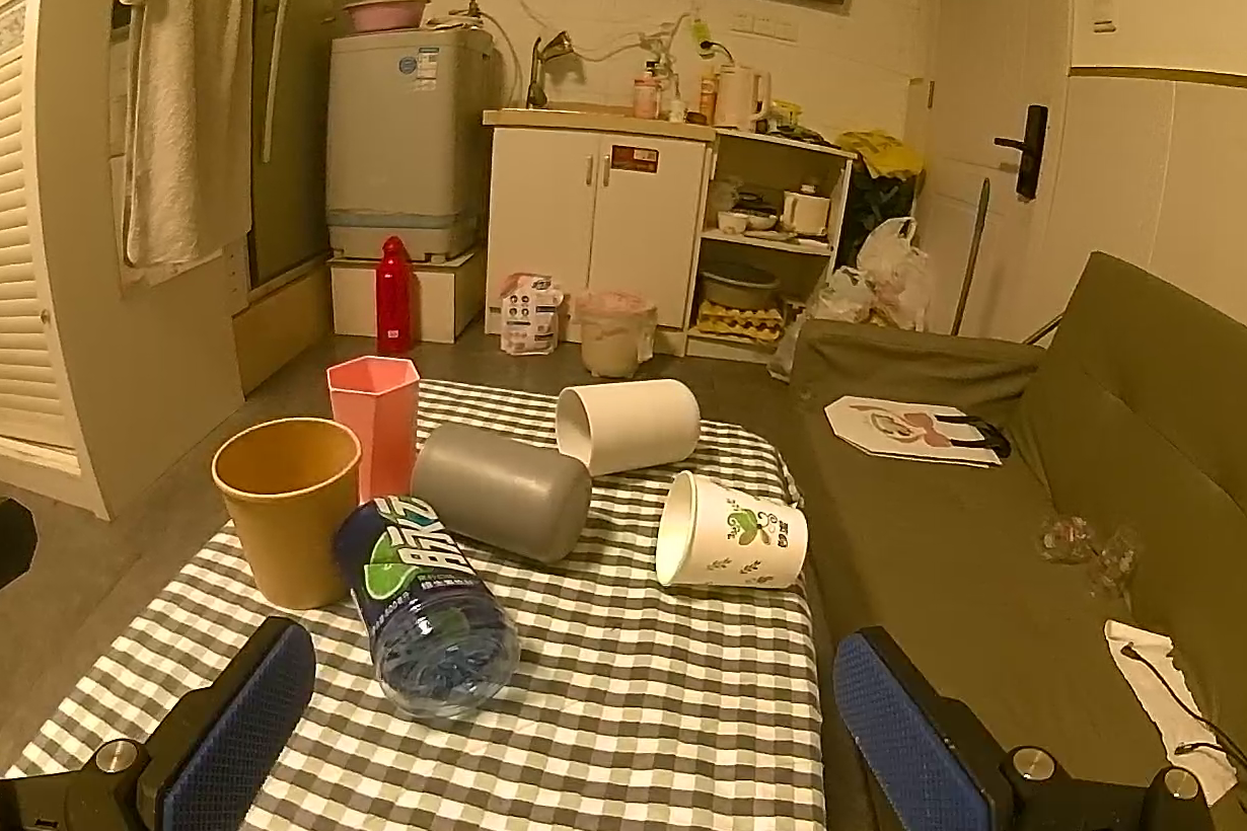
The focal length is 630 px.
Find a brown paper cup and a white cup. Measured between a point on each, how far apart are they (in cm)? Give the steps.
Brown paper cup: pixel (271, 512), depth ~ 29.6 cm
White cup: pixel (721, 534), depth ~ 35.3 cm
Gap across the image ~ 24.3 cm
Depth gap = 35.3 - 29.6 = 5.7 cm
Distance = sqrt(gap across the image**2 + depth gap**2) = sqrt(24.3**2 + 5.7**2) = 25.0 cm
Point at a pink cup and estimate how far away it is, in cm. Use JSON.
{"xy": [383, 406], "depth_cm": 39.4}
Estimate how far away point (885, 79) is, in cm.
189.4
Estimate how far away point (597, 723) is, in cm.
29.2
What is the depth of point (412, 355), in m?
2.012
